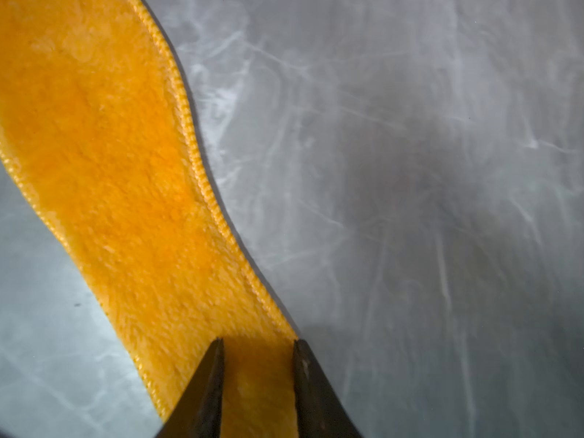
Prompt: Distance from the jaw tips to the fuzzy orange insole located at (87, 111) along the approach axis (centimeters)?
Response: About 4.8 cm

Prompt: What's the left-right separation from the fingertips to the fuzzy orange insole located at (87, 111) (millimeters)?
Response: 74 mm left

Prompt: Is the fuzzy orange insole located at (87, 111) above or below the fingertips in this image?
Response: Above

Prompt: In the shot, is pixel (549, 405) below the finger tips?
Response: Yes

